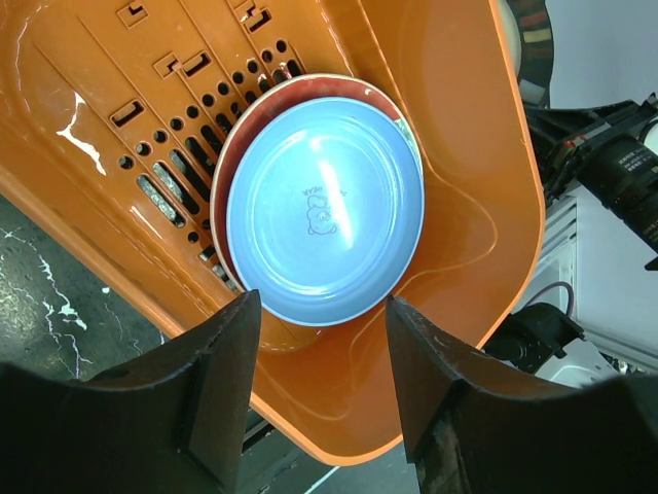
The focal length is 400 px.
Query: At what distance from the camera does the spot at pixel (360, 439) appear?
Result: 30.7 cm
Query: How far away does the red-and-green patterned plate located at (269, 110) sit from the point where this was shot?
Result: 31.1 cm
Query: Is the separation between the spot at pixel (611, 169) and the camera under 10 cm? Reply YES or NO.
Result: NO
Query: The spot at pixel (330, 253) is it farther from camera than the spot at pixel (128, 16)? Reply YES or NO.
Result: YES
